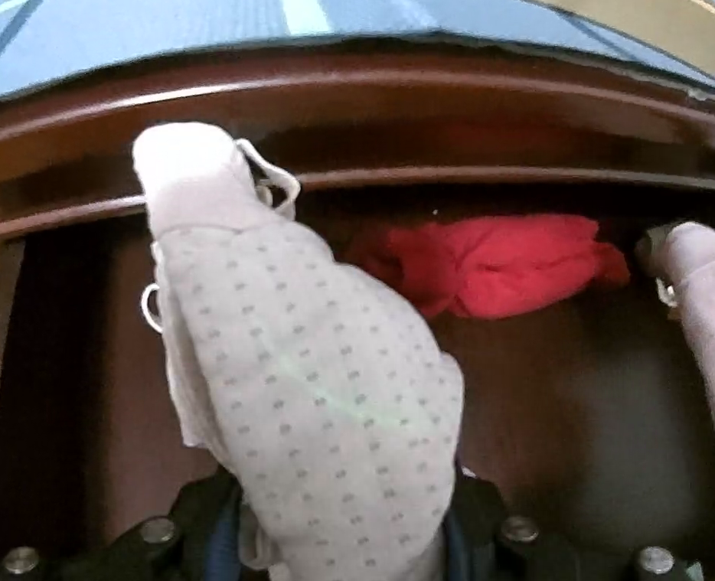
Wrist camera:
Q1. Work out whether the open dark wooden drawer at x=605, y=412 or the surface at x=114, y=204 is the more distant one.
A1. The open dark wooden drawer at x=605, y=412

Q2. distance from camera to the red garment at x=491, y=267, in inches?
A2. ~8.4 in

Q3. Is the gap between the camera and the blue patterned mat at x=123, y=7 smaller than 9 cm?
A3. No

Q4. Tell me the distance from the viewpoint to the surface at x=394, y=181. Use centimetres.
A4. ~16.2 cm

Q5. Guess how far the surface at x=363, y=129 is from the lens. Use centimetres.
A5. ~13.7 cm

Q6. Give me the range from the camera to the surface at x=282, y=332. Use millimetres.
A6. ~82 mm

